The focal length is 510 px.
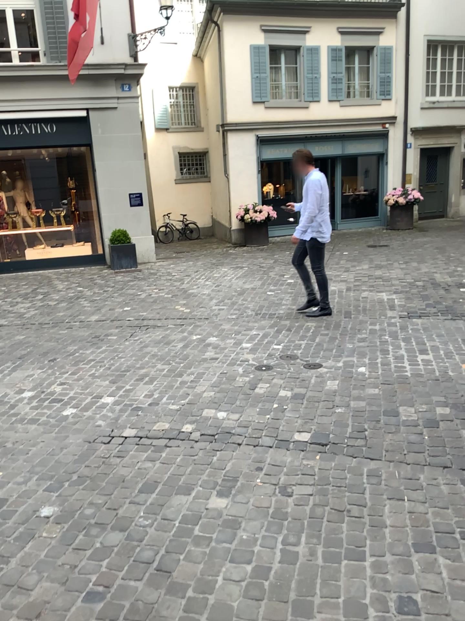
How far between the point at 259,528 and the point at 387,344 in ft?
9.26

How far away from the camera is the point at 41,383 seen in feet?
14.6

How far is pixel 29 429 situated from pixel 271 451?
1738 mm

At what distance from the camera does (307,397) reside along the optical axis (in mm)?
3844

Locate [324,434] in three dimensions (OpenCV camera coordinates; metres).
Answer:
(0.60, 0.84, 3.31)

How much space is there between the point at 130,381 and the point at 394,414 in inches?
85.2

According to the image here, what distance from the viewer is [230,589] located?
6.77 ft

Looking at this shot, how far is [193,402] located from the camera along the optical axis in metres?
3.91

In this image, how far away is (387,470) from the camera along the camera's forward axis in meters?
2.85

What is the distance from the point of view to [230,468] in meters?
2.99

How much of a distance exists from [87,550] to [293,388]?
6.89ft

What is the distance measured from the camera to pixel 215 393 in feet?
13.3

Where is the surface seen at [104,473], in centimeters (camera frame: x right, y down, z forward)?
(-74, 99, 300)

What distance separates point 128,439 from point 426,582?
200cm

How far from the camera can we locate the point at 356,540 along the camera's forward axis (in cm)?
230

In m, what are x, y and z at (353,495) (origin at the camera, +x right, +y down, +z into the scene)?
(0.63, 0.99, 2.65)

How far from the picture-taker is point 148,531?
2.45 m

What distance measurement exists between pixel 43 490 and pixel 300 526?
143cm
